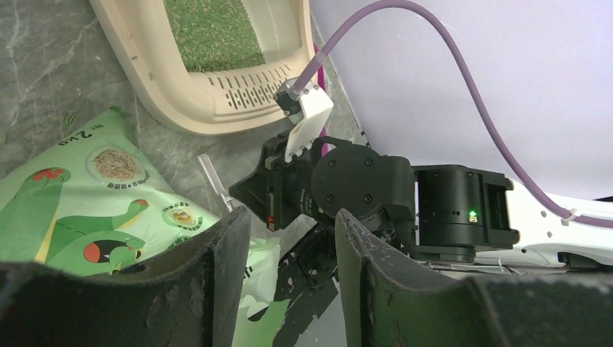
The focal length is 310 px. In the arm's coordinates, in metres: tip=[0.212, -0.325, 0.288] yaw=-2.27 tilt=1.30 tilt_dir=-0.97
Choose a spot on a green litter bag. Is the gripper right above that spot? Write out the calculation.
Green litter bag: at (95, 215)
Spot straight below the gripper: (146, 237)
Gap right in the image ≈ -0.045 m
Gap up in the image ≈ 0.013 m
Image right, in the arm's axes = (cos(yaw), sin(yaw)) = (cos(-2.27), sin(-2.27)) = (-0.644, -0.765)
Image up, in the arm's axes = (-sin(yaw), cos(yaw)) = (0.765, -0.644)
Move = gap right * image right + gap up * image up = -0.045 * (-0.644, -0.765) + 0.013 * (0.765, -0.644) = (0.039, 0.026) m
Goal = tip + move = (0.212, -0.325) + (0.039, 0.026) = (0.251, -0.299) m
Distance to move = sqrt(0.039^2 + 0.026^2) = 0.047 m
Lined up (within 0.02 m)? 0.047 >= 0.02, so no
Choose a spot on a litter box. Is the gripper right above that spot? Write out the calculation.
Litter box: at (211, 103)
Spot straight below the gripper: (146, 237)
Gap right in the image ≈ 0.036 m
Gap up in the image ≈ 0.144 m
Image right, in the arm's axes = (cos(yaw), sin(yaw)) = (cos(-2.27), sin(-2.27)) = (-0.644, -0.765)
Image up, in the arm's axes = (-sin(yaw), cos(yaw)) = (0.765, -0.644)
Move = gap right * image right + gap up * image up = 0.036 * (-0.644, -0.765) + 0.144 * (0.765, -0.644) = (0.087, -0.120) m
Goal = tip + move = (0.212, -0.325) + (0.087, -0.120) = (0.299, -0.445) m
Distance to move = sqrt(0.087^2 + (-0.120)^2) = 0.148 m
Lined up (within 0.02 m)? 0.148 >= 0.02, so no
